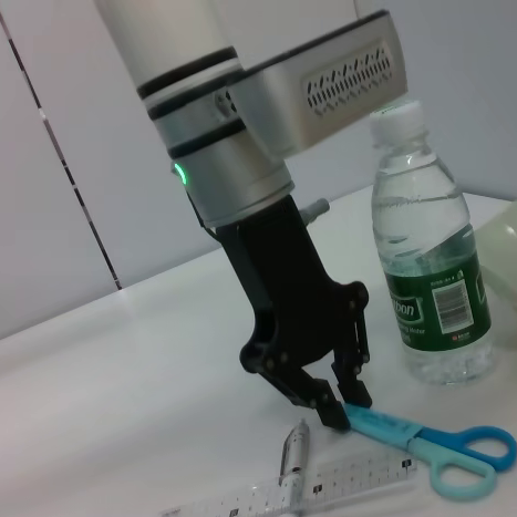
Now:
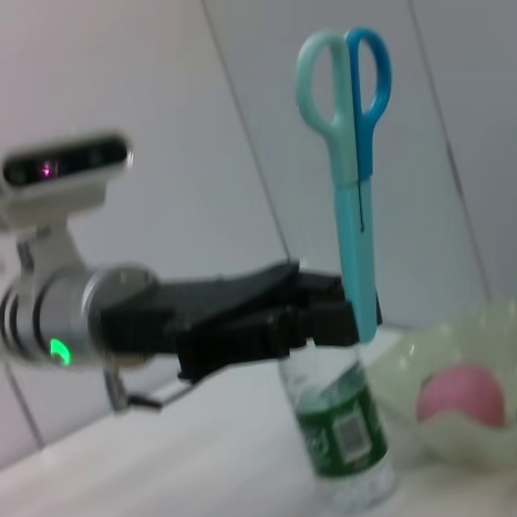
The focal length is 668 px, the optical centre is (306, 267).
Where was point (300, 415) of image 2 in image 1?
[391, 279]
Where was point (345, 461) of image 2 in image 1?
[441, 333]
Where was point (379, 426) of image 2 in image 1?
[484, 301]
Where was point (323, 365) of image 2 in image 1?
[427, 228]
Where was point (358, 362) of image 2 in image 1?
[466, 225]
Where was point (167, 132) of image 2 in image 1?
out of view
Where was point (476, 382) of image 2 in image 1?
out of view
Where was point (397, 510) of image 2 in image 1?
[495, 393]
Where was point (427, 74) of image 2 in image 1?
out of view
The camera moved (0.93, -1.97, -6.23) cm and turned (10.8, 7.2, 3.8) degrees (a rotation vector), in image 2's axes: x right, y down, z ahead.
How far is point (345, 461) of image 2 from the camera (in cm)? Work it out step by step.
In image 1: (441, 333)
Lens distortion: small
Corrected for the turn = (441, 333) rotated by (-10.8, -7.2, -3.8) degrees = (367, 455)
Parallax in x = 367 - 345 = 22 px
Pixels from centre = 367 - 306 = 61 px
Depth = (focal length × move right - pixels from centre × move ahead) / parallax = (668 × 0.93 - 61 × (-6.23)) / 22 = (621.24 - (-380.03)) / 22 = 1001.27 / 22 = 45.5 cm
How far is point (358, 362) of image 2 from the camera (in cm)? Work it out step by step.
In image 1: (466, 225)
Lens distortion: small
Corrected for the turn = (466, 225) rotated by (-10.8, -7.2, -3.8) degrees = (381, 343)
Parallax in x = 381 - 358 = 23 px
Pixels from centre = 381 - 306 = 75 px
Depth = (focal length × move right - pixels from centre × move ahead) / parallax = (668 × 0.93 - 75 × (-6.23)) / 23 = (621.24 - (-467.25)) / 23 = 1088.49 / 23 = 47.3 cm
